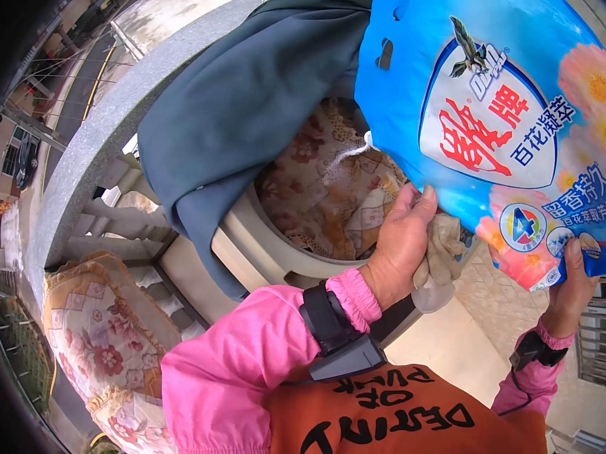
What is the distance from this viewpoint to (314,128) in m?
0.586

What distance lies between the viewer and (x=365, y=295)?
0.639ft

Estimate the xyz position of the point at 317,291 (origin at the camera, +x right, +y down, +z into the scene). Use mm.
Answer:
(13, 60, 212)

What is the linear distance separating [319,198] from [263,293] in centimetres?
52.7

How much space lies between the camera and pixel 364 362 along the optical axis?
17.2 cm

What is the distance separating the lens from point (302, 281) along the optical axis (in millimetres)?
299

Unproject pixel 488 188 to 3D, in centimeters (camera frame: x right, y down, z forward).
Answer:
(17.6, -3.8, 16.8)

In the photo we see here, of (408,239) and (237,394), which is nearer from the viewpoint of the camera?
(237,394)

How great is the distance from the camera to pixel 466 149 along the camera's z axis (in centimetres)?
15.0

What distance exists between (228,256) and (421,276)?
0.695ft

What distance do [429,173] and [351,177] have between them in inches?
22.50

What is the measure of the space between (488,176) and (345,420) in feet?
0.858

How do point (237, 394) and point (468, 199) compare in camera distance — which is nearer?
point (237, 394)

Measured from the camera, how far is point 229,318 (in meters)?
0.209

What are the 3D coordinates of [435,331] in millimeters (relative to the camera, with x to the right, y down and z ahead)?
(898, 734, 1307)

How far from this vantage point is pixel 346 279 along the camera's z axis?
0.206 metres

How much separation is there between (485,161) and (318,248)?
438 millimetres

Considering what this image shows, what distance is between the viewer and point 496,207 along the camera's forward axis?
17.6 centimetres

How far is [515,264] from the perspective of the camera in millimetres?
156

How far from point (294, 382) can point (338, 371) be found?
0.231ft

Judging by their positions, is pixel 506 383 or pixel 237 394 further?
pixel 506 383
